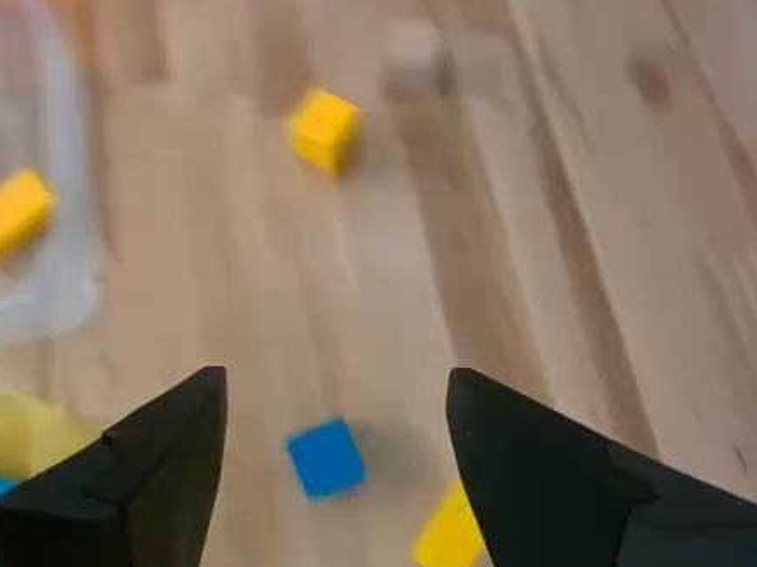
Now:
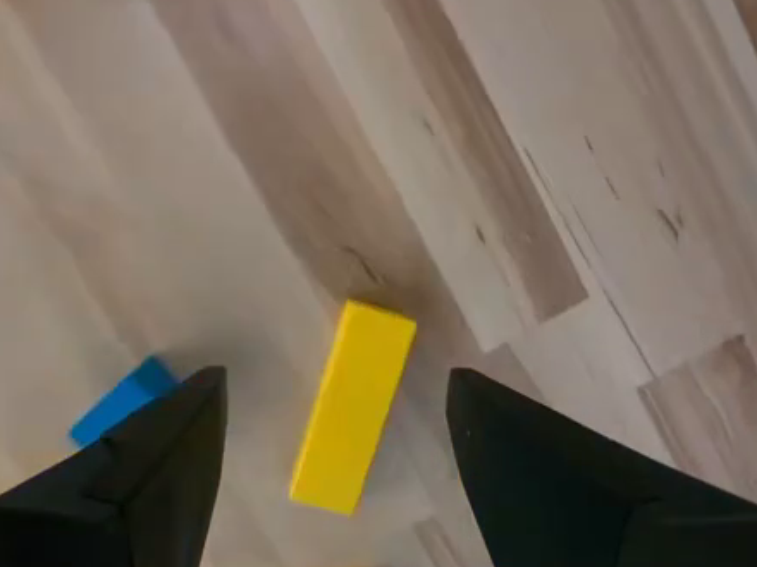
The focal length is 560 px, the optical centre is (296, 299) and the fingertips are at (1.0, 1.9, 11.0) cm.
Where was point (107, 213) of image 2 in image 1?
[347, 322]
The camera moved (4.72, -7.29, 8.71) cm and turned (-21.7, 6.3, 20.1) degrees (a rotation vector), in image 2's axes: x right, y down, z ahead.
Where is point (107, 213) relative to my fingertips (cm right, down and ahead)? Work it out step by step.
Same point in image 1: (347, 322)
Lens distortion: small
With the camera's turn undone = (347, 322) rotated by (21.7, -6.3, -20.1) degrees = (253, 98)
Parallax in x = 253 − 107 = 146 px
Pixels from centre = 253 − 296 = -43 px
Depth = (focal length × move right − pixels from centre × move ahead) / parallax = (560 × 4.72 − (-43) × 8.71) / 146 = (2643.2 − (-374.53)) / 146 = 3017.73 / 146 = 20.7 cm
Right of the camera = (x − centre x) × depth / focal length = (107 − 296) × 20.7 / 560 = -7.0 cm
Down from the camera = (y − centre y) × depth / focal length = (213 − 299) × 20.7 / 560 = -3.2 cm
From the fingertips = (right, down, depth) − fingertips = (-7.0, -3.2, 20.7) − (1.0, 1.9, 11.0) = (-8.0, -5.1, 9.7) cm
Would the fingertips close on that exact spot? no
